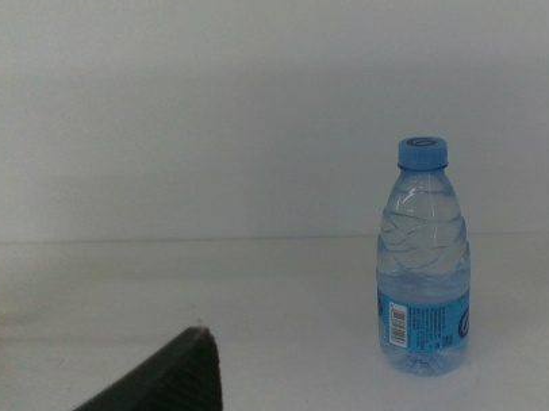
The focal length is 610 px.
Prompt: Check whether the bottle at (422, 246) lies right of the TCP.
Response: yes

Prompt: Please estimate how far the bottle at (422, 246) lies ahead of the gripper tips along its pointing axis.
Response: About 261 millimetres.

